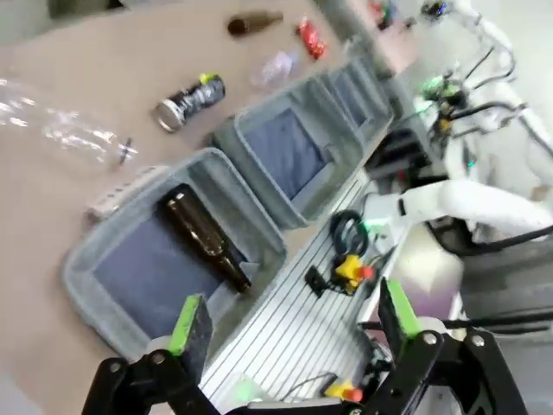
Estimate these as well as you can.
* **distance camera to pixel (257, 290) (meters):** 0.471
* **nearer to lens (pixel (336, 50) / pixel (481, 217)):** pixel (481, 217)
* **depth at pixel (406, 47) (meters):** 1.971
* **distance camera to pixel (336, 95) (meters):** 0.712
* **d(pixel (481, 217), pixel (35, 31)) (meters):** 1.999
